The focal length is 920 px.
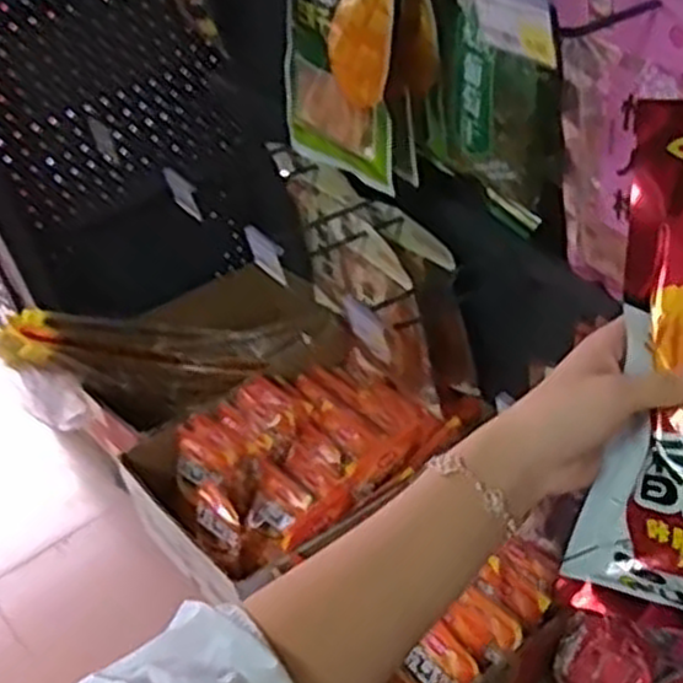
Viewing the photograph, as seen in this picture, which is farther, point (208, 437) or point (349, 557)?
point (208, 437)

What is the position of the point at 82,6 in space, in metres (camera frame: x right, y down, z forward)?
(-0.302, -0.400, 1.212)

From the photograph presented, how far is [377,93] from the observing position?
836 mm

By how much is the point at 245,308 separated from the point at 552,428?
1010mm

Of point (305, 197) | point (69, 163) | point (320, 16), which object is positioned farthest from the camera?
point (69, 163)

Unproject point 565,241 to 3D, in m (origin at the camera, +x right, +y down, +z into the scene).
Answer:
(0.182, -0.081, 0.732)

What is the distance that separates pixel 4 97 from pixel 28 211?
5.70 inches

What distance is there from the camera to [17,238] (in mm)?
1298

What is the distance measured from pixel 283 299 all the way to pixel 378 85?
0.61 metres

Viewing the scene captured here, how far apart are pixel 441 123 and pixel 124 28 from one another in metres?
0.55

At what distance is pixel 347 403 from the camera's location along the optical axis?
116.0 centimetres

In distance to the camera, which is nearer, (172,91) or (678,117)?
(678,117)

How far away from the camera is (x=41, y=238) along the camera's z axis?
1305 mm

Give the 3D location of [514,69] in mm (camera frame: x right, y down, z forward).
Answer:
(138, -213, 729)

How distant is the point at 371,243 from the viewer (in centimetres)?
98.2

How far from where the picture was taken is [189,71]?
4.292ft

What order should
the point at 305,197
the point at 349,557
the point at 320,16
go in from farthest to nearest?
the point at 305,197 → the point at 320,16 → the point at 349,557

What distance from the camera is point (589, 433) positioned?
1.396 ft

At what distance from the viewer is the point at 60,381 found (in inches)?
47.84

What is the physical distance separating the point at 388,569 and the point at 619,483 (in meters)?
0.14

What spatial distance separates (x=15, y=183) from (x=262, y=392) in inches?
15.77

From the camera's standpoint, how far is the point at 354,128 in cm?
87.5
